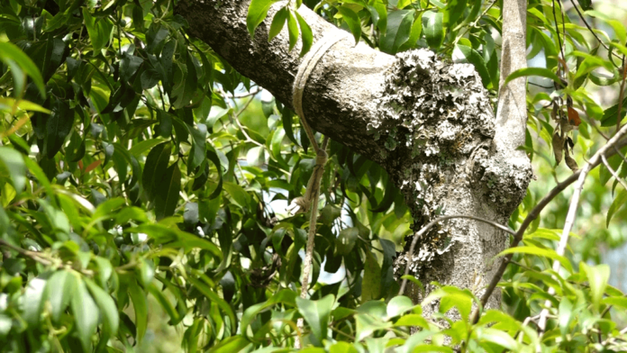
Q: Width of the gray lichen patch at column 431, row 136 please.
A: Close to 0.19 m.
Q: The gray lichen patch at column 431, row 136 — real length?
A: Probably 0.34 m.
